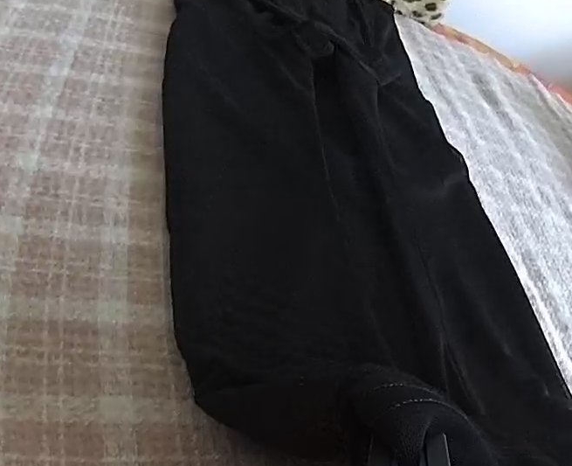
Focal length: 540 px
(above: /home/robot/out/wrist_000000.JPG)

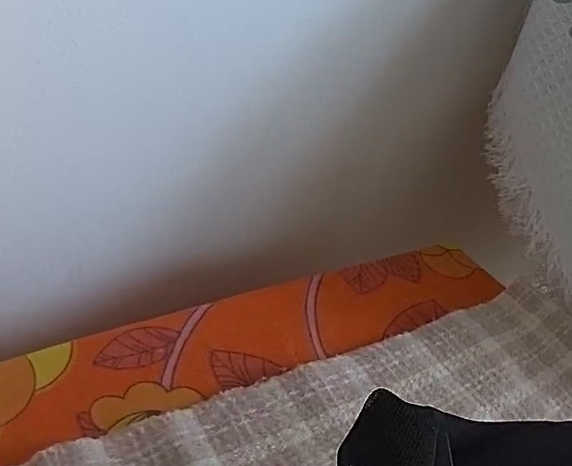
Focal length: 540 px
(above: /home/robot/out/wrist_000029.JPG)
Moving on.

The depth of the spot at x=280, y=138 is 38 centimetres.
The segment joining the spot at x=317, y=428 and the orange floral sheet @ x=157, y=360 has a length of 10 centimetres.
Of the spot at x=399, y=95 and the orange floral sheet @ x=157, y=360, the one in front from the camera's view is the orange floral sheet @ x=157, y=360.
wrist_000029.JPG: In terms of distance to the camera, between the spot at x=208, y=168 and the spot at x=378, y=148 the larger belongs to the spot at x=378, y=148.
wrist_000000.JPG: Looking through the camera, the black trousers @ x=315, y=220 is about 27 centimetres away.
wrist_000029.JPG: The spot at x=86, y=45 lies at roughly 28 centimetres from the camera.
